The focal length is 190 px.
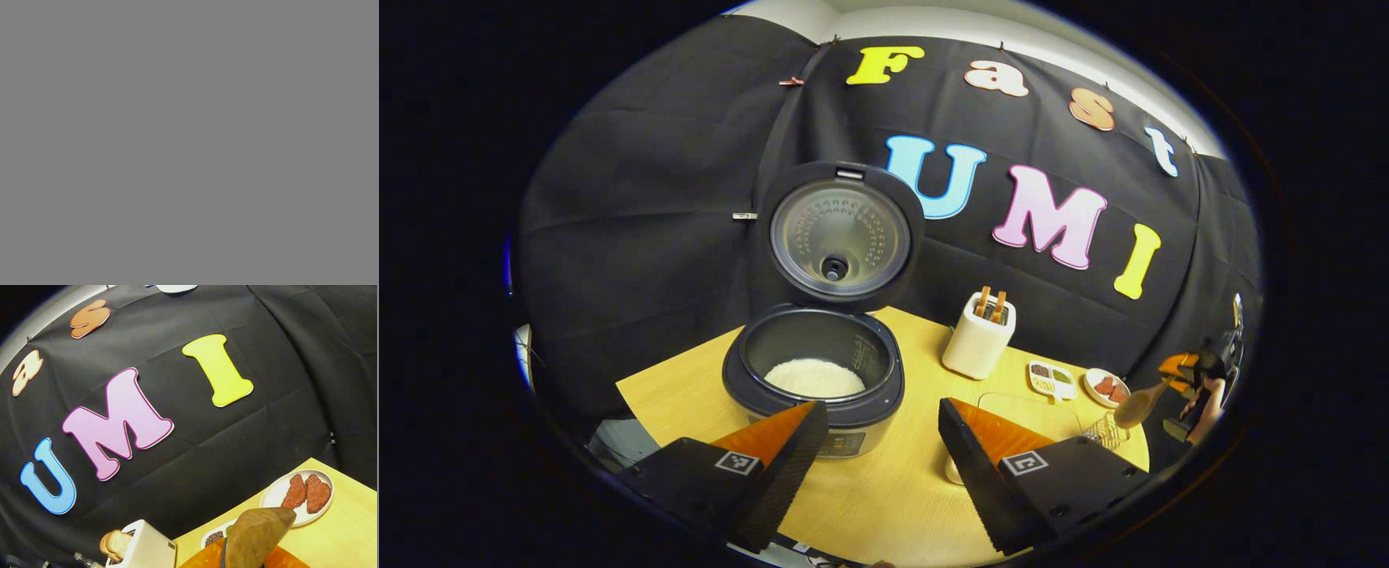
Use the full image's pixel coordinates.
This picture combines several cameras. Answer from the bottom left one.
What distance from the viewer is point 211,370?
634 millimetres

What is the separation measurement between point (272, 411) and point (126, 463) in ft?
1.86

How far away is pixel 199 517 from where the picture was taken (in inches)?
24.73

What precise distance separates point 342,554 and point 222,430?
1.789 ft

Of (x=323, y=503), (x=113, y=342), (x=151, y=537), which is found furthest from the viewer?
(x=113, y=342)

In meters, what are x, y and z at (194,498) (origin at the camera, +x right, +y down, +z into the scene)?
(0.013, 0.293, 0.628)

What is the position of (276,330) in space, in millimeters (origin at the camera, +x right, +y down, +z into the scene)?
(332, -498, 643)

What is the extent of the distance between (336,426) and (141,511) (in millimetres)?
907

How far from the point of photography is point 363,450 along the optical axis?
1.711ft

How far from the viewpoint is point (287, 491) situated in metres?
0.41

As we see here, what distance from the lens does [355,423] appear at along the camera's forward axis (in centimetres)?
52.5

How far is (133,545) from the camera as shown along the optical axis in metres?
0.36

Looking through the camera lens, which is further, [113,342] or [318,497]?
[113,342]

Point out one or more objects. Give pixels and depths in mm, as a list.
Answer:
- wooden spoon (253, 542): 73 mm
- white chopstick holder (146, 557): 355 mm

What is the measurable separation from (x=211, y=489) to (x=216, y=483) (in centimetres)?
3.3

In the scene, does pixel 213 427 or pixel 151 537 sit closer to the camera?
pixel 151 537

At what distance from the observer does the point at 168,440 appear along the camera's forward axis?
625 millimetres

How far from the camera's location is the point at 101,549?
1.113 feet
